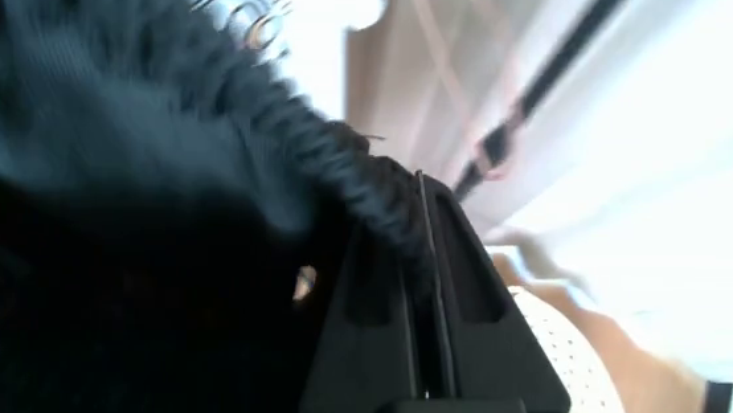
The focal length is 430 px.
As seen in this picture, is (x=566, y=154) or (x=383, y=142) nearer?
(x=566, y=154)

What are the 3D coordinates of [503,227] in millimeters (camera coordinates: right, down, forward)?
(372, 56, 1170)

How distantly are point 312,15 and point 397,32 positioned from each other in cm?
18.4

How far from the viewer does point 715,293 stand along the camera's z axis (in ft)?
3.170

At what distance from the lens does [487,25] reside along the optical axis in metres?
0.677

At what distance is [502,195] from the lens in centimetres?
106.9

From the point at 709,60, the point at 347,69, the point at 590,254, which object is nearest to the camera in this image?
the point at 709,60

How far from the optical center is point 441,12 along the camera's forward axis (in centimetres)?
71.9

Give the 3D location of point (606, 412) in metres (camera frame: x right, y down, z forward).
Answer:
(0.529, 0.453, 0.934)

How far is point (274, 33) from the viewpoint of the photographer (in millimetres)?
661

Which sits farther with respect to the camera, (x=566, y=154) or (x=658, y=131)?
(x=566, y=154)

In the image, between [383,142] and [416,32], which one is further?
[383,142]

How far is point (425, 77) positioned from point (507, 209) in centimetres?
42.0

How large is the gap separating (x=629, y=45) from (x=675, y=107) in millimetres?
123

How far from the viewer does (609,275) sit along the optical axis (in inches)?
44.63

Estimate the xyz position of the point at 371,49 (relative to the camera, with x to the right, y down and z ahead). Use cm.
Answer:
(1.1, -30.4, 84.6)

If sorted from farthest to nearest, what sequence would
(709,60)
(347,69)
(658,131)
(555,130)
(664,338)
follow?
(664,338) → (347,69) → (555,130) → (658,131) → (709,60)

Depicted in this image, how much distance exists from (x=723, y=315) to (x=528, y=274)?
0.484 metres

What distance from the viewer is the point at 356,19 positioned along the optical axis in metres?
0.697

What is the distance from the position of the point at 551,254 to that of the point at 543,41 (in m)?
0.709

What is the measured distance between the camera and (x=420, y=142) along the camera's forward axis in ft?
3.511

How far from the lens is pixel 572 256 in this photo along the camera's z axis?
1.146 meters

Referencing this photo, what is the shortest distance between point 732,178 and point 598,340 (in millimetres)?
776
